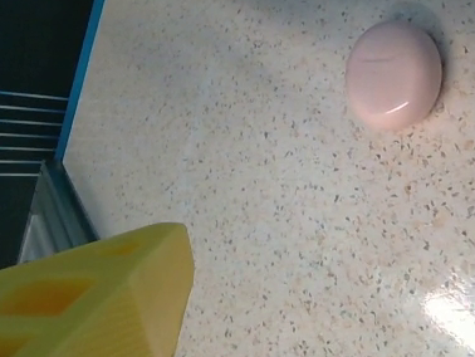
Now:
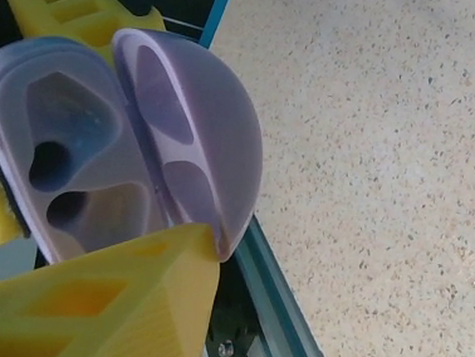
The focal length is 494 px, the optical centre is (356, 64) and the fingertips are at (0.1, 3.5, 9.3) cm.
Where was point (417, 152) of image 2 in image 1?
[262, 209]
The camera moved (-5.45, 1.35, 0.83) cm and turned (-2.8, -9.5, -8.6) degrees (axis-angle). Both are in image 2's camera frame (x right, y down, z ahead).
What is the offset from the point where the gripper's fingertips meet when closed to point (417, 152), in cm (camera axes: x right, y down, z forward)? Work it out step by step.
Match in image 1: (262, 209)
Lens distortion: small
Without the rotation = (262, 209) rotated by (2.8, 9.5, 8.6) degrees = (327, 171)
Disparity in x = 327 − 417 = -90 px
Pixels from centre = 327 − 356 = -29 px
Depth = (focal length × move right − pixels from centre × move ahead) ÷ disparity = (494 × (-5.45) − (-29) × 0.83) ÷ (-90) = (-2692.3 − (-24.07)) ÷ (-90) = -2668.23 ÷ (-90) = 29.6 cm
Right of the camera = (x − centre x) × depth ÷ focal length = (417 − 356) × 29.6 ÷ 494 = 3.7 cm
Down from the camera = (y − centre y) × depth ÷ focal length = (152 − 64) × 29.6 ÷ 494 = 5.3 cm
Offset = (right, down, depth) − fingertips = (3.7, 5.3, 29.6) − (0.1, 3.5, 9.3) = (3.6, 1.8, 20.3) cm
Is that point where the fingertips would close? no
